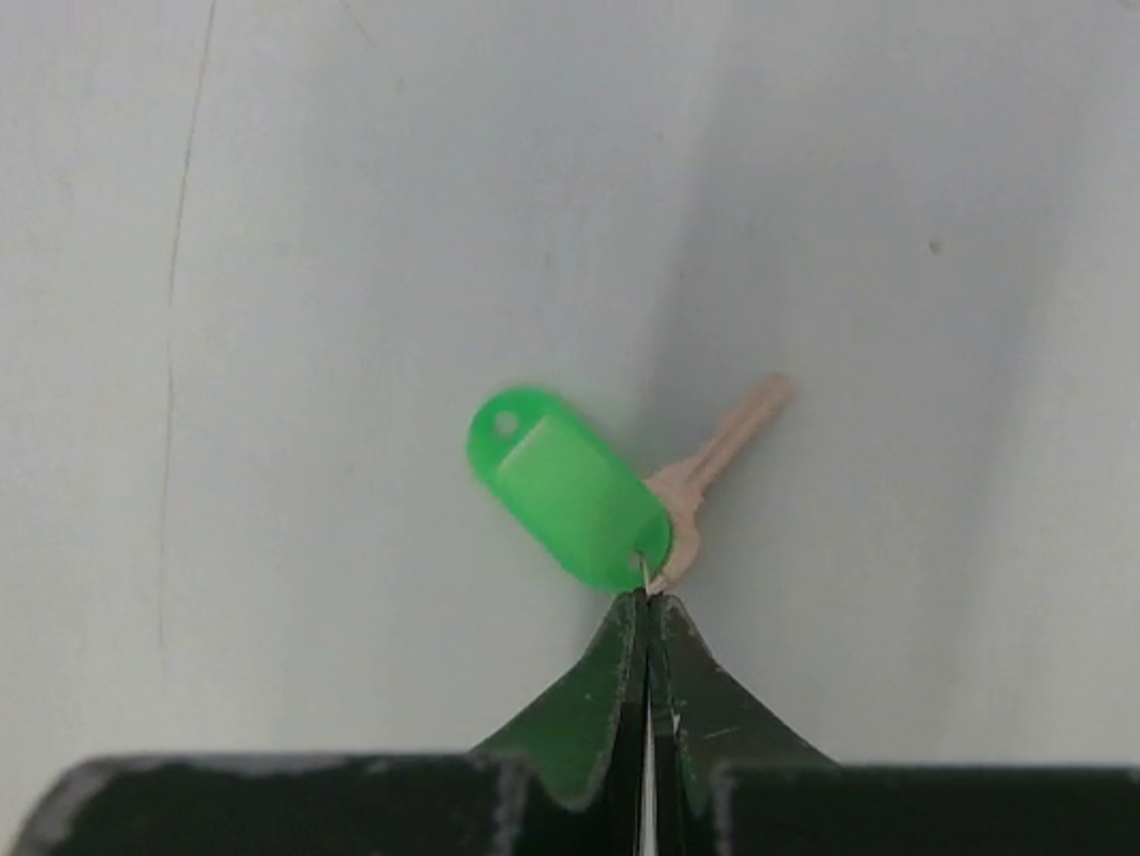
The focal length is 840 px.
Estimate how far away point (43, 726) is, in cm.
18.0
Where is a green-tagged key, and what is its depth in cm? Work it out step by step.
Position in the image: (533, 450)
Endpoints: (484, 404), (654, 574)
Apparent size = √((654 − 484)² + (574 − 404)²) = 240 px
True size ≈ 4.8 cm
Depth = focal length × true size ÷ apparent size = 840 × 4.8 ÷ 240 = 16.8 cm
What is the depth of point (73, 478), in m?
0.177
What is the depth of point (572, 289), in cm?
16.7
